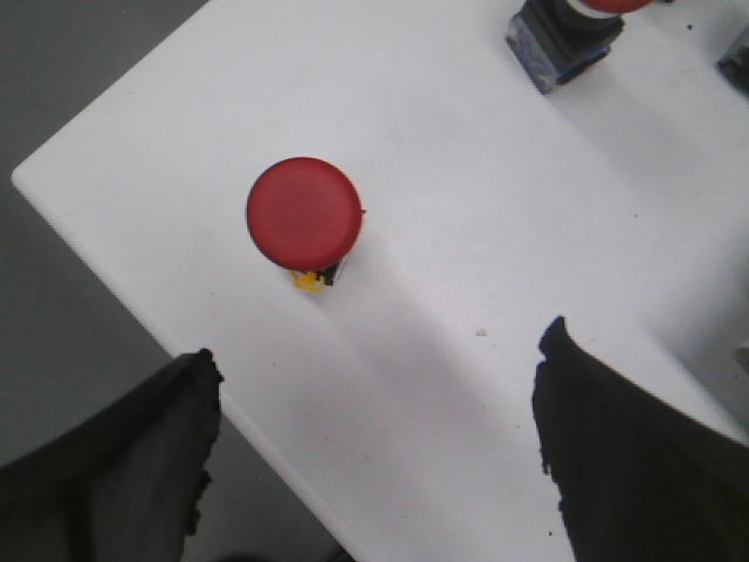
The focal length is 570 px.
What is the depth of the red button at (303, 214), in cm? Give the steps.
Actual size ≈ 3.7 cm
Edges: (247, 214), (362, 214)
Apparent size = 362 − 247 = 115 px
Distance = focal length × actual size ÷ apparent size = 570 × 3.7 ÷ 115 = 18.3 cm
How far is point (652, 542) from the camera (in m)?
0.078
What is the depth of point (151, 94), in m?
0.267
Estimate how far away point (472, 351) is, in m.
0.258
